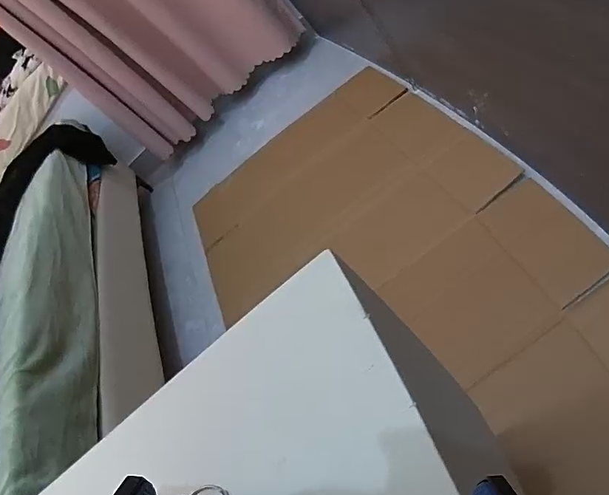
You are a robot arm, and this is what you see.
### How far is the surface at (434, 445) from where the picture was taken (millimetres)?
about 172 millimetres

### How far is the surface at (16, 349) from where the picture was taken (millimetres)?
about 592 millimetres

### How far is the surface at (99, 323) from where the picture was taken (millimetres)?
about 802 millimetres

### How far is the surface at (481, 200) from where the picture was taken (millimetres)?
about 789 millimetres

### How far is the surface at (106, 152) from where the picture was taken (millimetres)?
about 1332 millimetres

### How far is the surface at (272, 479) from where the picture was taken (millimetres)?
about 209 millimetres

